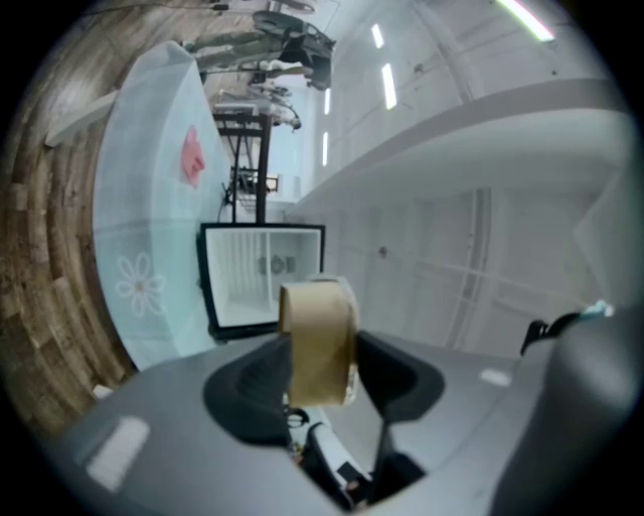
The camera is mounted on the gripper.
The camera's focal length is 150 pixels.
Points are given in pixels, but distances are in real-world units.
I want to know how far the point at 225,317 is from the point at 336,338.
about 62.1 cm

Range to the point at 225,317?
about 53.5 cm

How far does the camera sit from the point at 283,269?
about 76.0 cm

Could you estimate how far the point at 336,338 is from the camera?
about 10.4 cm

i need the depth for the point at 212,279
about 47.0 cm

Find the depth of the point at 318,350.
about 10.1 cm

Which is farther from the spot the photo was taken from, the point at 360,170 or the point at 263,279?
the point at 360,170

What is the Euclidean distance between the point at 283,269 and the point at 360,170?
about 170.9 cm

